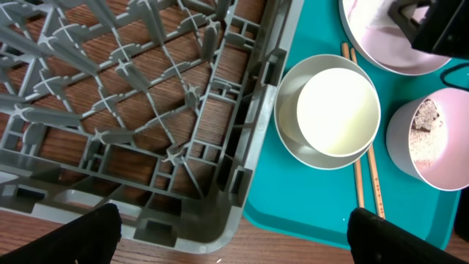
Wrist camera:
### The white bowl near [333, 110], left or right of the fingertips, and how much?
8.6 cm right

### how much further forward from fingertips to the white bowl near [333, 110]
12.3 cm

